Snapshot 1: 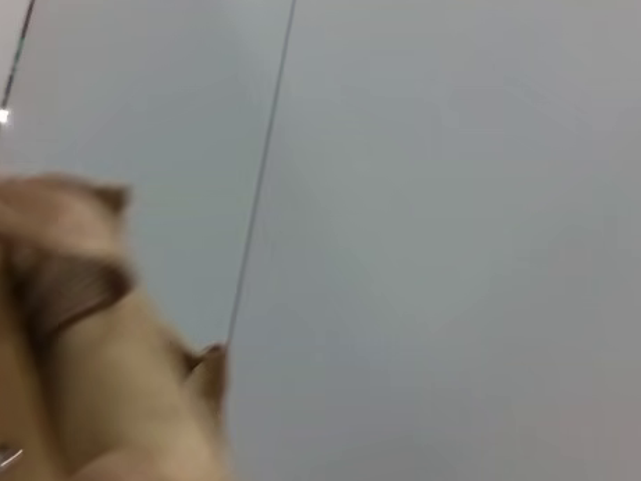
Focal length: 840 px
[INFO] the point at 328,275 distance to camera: 27.3 inches
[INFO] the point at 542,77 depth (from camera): 25.2 inches
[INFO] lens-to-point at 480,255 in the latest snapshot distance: 24.7 inches
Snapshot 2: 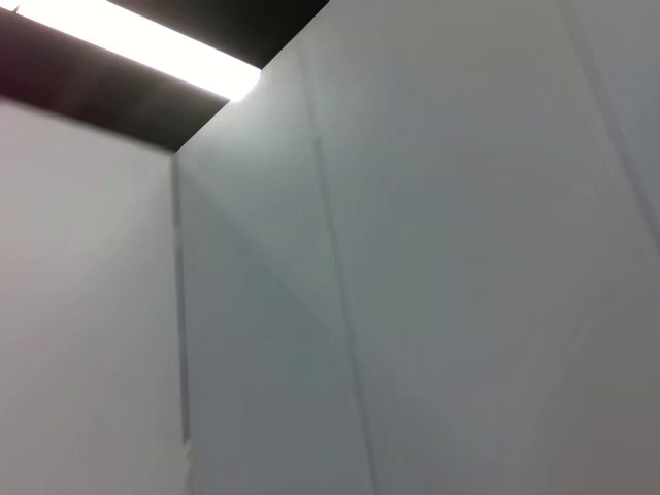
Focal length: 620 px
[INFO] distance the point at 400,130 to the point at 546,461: 16.9 inches
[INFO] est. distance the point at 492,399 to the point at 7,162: 33.7 inches
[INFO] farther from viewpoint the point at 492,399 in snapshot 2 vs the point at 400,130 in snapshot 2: The point at 400,130 in snapshot 2
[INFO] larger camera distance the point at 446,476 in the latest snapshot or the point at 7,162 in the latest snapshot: The point at 7,162 in the latest snapshot
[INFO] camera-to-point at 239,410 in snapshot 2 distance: 37.5 inches
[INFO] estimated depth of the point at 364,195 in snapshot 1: 27.4 inches
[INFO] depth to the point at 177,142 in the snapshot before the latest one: 32.9 inches
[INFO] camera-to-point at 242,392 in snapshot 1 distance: 27.9 inches
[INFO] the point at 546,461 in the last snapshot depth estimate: 23.3 inches
